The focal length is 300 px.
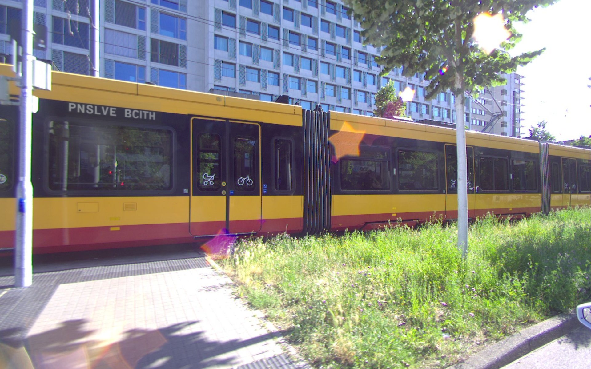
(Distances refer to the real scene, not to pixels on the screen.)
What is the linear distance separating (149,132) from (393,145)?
6342 mm

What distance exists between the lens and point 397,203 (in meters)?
8.78

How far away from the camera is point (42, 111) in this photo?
5.04 m

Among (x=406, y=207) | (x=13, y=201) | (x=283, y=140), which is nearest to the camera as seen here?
(x=13, y=201)

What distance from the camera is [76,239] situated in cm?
528

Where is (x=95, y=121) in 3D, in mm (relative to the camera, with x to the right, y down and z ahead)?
(-3615, -1118, 5409)

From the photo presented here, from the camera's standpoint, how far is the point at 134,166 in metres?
5.67

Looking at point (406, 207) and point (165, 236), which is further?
point (406, 207)

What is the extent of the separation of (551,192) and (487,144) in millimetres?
4980

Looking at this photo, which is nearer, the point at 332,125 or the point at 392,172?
the point at 332,125

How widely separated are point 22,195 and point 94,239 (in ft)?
5.12

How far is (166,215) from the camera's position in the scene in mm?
5917

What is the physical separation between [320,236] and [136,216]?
3983mm

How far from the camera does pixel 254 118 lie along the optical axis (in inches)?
267

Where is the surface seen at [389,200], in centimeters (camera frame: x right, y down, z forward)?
(261, 36, 861)

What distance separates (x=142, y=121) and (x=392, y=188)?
21.1ft

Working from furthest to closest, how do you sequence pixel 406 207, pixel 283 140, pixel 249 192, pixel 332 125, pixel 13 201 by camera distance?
pixel 406 207 → pixel 332 125 → pixel 283 140 → pixel 249 192 → pixel 13 201

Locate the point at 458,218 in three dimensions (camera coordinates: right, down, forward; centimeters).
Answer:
(260, 49, 491)

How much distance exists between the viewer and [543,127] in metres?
28.9

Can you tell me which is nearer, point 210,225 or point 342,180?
point 210,225

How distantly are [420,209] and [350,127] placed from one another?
341cm

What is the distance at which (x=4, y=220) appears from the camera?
190 inches

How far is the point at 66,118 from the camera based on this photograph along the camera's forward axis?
5.24m
